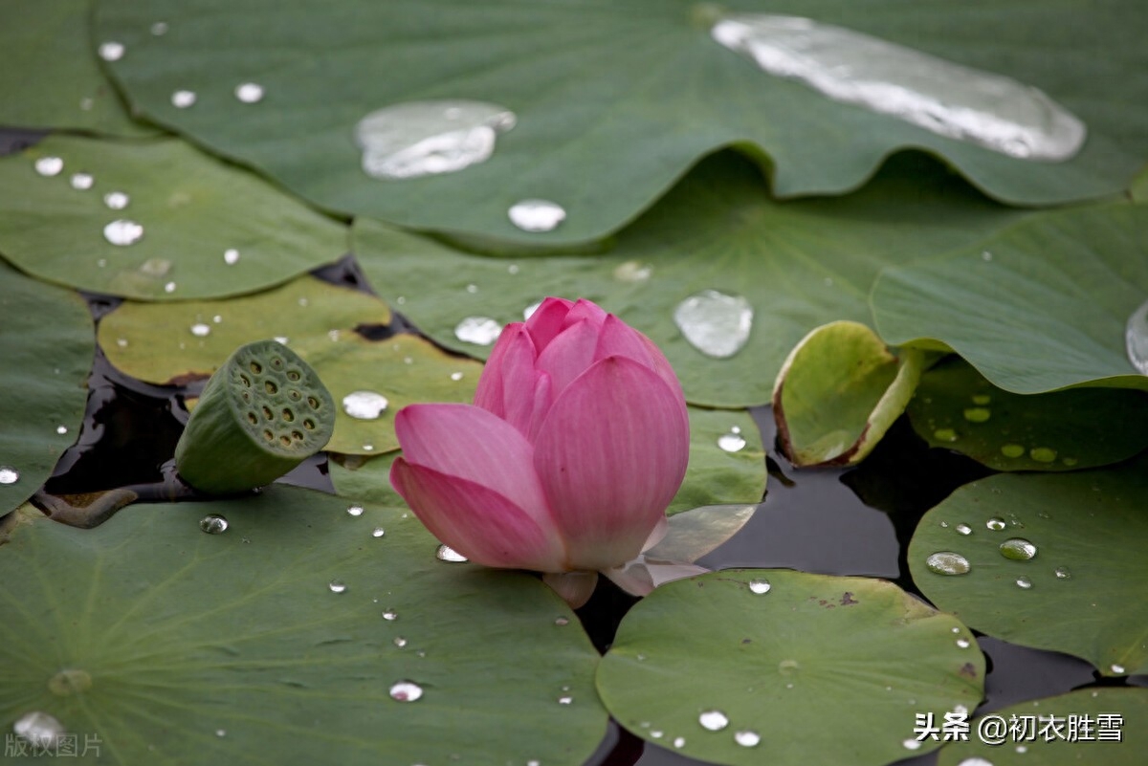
Compute the real length of the pink petal at <612, 460>. Use centimetres. Format: JSON
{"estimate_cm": 7.8}
Grasp planning: width of the pink lotus bud? Use centimetres. Format: JSON
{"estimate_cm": 10.6}
The pink petal at <612, 460>: how wide? Use centimetres. Format: JSON
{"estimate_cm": 5.5}
How long does the water droplet at <907, 86> measure from end to end? Use centimetres. Format: JSON
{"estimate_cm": 21.2}
What does the lotus seed pod at <254, 421> measure across? Use centimetres. Format: JSON
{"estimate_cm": 6.7}
Quick check: how far is the water droplet at <907, 86> from the large green lotus leaf at <696, 259>? Use centimetres. Format: JSON
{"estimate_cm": 17.0}
